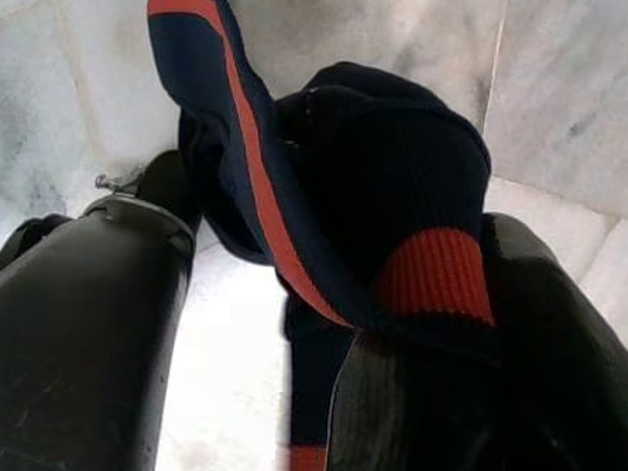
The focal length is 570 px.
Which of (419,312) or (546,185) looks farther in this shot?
(546,185)

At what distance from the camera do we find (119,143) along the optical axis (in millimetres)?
607

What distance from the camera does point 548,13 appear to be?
24.37 inches

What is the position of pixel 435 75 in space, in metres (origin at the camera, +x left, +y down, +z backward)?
(-0.135, -0.178, -0.621)

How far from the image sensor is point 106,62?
1.933 ft

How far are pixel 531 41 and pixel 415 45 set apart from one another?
137mm

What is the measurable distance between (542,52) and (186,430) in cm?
59.5

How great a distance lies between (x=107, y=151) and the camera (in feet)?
2.00

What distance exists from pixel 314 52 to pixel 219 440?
45.1 cm

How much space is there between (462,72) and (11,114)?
472mm

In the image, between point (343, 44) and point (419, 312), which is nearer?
point (419, 312)

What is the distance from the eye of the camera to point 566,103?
0.64m

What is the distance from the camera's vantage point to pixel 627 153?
2.177 feet

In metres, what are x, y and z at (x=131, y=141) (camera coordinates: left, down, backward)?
(0.187, -0.098, -0.607)

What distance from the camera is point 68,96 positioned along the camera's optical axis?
0.59 m

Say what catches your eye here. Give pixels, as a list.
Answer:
- navy garment (380, 169)

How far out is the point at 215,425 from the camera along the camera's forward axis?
681 mm
